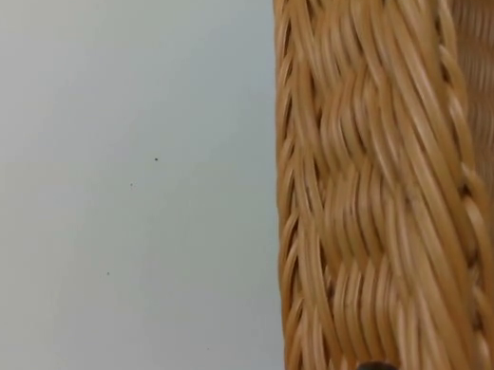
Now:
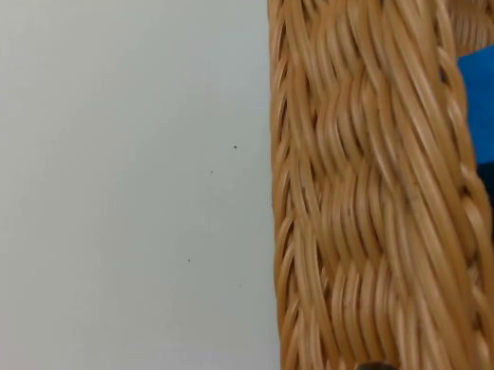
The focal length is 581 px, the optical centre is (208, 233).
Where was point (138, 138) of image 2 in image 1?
[54, 150]
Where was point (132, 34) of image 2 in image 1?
[48, 47]
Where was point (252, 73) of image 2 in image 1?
[177, 83]
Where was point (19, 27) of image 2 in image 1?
out of view
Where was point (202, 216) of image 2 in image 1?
[124, 228]
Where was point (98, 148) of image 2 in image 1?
[11, 162]
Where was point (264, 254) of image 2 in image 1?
[190, 264]
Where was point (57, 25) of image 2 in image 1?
out of view
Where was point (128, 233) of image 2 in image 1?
[43, 247]
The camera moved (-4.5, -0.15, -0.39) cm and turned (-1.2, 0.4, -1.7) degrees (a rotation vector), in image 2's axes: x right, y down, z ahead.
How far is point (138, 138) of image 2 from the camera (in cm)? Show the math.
In image 1: (54, 150)
Lens distortion: small
Without the rotation = (54, 150) rotated by (1.2, -0.4, 1.7) degrees = (52, 133)
Parallax in x = 52 − 138 = -86 px
Pixels from centre = 52 − 208 = -156 px
Depth = (focal length × move right − pixels from centre × move ahead) ÷ parallax = (581 × (-4.5) − (-156) × (-0.39)) ÷ (-86) = (-2614.5 − 60.84) ÷ (-86) = -2675.34 ÷ (-86) = 31.1 cm
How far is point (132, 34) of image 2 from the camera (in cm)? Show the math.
In image 1: (48, 47)
Lens distortion: small
Without the rotation = (48, 47) rotated by (1.2, -0.4, 1.7) degrees = (48, 28)
Parallax in x = 48 − 132 = -84 px
Pixels from centre = 48 − 208 = -160 px
Depth = (focal length × move right − pixels from centre × move ahead) ÷ parallax = (581 × (-4.5) − (-160) × (-0.39)) ÷ (-84) = (-2614.5 − 62.4) ÷ (-84) = -2676.9 ÷ (-84) = 31.9 cm
